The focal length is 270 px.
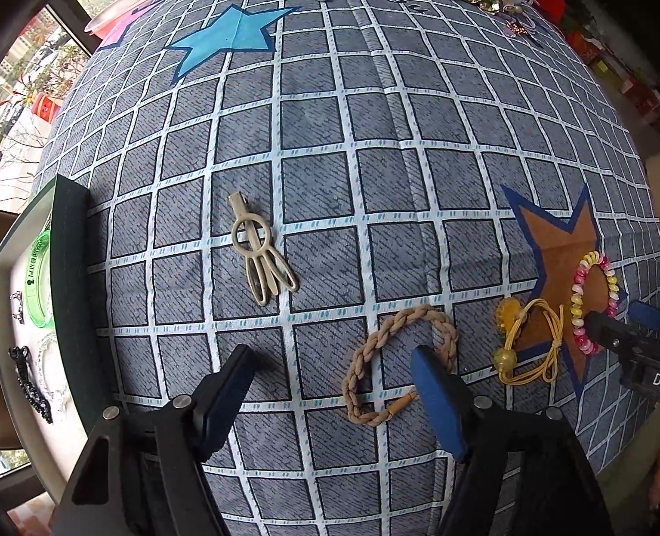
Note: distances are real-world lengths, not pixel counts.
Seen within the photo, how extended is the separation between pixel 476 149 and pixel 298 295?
0.443ft

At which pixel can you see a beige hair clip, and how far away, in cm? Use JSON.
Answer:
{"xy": [260, 252], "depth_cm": 12.2}

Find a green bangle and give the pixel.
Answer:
(35, 278)

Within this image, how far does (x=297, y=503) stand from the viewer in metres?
0.108

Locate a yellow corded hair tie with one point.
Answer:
(527, 346)

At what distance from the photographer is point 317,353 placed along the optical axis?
4.71 inches

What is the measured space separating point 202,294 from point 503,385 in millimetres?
170

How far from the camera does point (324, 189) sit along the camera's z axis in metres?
0.130

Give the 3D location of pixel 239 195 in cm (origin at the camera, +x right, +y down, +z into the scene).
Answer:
(-4.4, -3.6, 12.0)

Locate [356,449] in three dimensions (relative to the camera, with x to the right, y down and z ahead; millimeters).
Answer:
(13, 93, 113)

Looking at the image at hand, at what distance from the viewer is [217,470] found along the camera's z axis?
111 mm

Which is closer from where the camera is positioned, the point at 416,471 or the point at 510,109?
the point at 416,471

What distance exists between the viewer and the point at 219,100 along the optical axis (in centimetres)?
14.0

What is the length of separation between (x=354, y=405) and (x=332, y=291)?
56mm

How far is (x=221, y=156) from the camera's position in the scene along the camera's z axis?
13.4cm

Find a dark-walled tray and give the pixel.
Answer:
(71,286)

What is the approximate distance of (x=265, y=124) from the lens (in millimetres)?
135

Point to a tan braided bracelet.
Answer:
(415,314)

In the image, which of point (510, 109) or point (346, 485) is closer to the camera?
point (346, 485)

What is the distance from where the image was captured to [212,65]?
0.147 meters

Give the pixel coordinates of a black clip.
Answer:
(28,385)

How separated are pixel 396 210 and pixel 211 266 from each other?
0.097 meters
